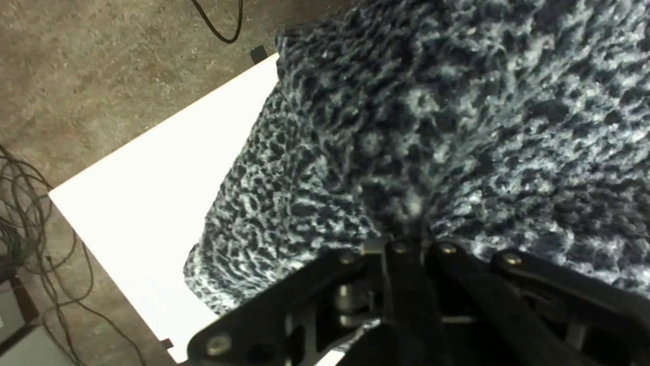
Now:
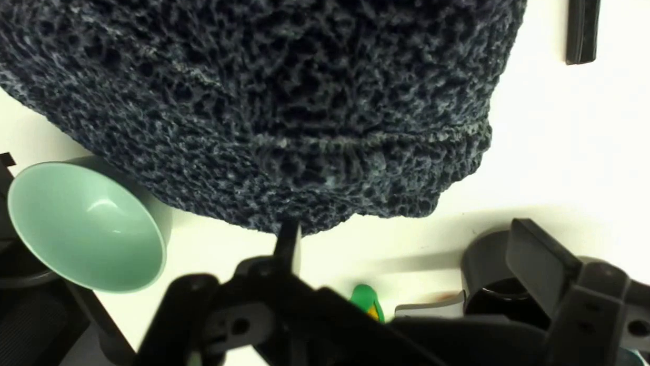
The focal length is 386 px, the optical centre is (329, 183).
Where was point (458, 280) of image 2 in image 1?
out of view
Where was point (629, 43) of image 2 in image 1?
out of view
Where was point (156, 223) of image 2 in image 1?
out of view
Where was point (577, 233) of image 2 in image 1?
out of view
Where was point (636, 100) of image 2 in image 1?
out of view
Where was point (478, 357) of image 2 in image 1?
on the gripper
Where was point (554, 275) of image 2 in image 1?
on the gripper
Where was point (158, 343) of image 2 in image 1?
on the gripper
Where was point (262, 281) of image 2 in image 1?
on the gripper
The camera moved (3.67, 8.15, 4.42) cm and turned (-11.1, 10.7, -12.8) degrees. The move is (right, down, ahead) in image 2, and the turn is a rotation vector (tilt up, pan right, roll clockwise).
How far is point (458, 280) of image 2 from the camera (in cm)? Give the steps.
Match in image 1: out of view, so can't triangulate
Estimated depth ≈ 45.2 cm
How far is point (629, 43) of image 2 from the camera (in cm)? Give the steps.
Match in image 1: out of view, so can't triangulate
Estimated depth ≈ 30.0 cm
